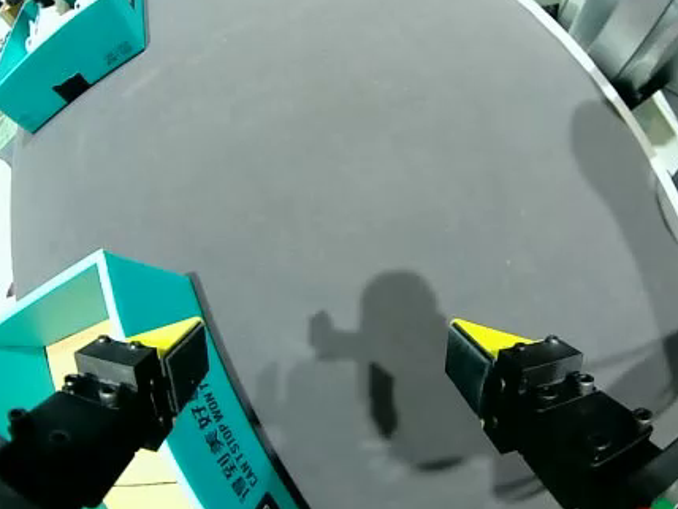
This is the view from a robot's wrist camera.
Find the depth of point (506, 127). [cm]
Around 34.2 centimetres
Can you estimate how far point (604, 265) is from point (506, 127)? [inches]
Around 8.2 inches
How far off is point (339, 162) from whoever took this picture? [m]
Around 0.350 metres
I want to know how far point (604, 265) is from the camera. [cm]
Around 30.4 centimetres
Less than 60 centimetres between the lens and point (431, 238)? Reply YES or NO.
YES
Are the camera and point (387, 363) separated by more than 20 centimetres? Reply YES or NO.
YES
